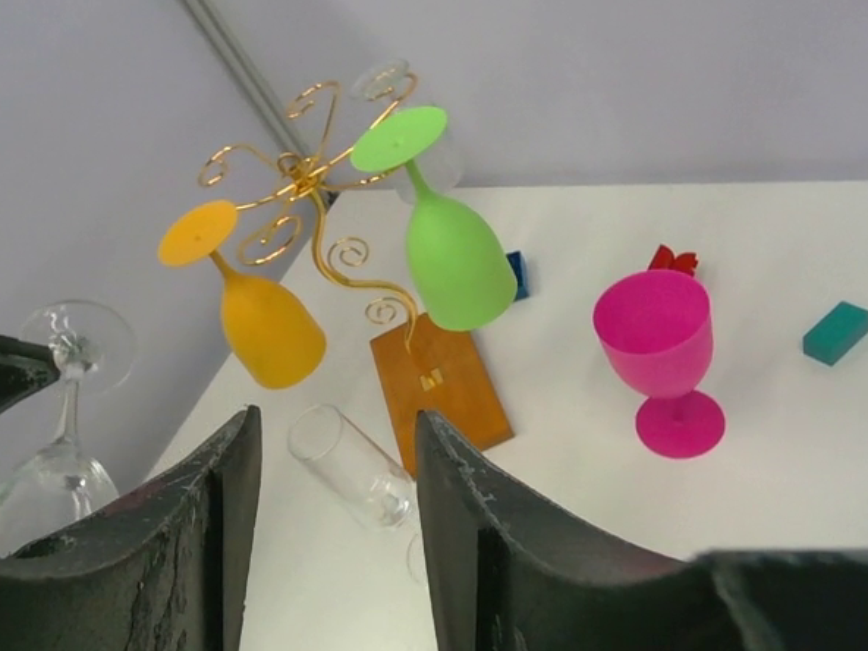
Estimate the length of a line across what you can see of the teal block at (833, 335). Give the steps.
Physical size ≈ 5.7 cm
Edge pixels: (812, 356), (863, 308)
Size in the image = sqrt((863 - 812)^2 + (356 - 308)^2) = 70 px
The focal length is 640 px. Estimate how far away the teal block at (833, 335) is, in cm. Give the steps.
Distance from the camera = focal length * physical size / size in the image = 640 * 5.7 / 70 = 52.1 cm
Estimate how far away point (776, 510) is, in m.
0.50
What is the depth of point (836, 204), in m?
0.64
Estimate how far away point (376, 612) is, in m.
0.61
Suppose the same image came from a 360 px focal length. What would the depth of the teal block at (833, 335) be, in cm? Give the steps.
Distance from the camera = focal length * physical size / size in the image = 360 * 5.7 / 70 = 29.3 cm
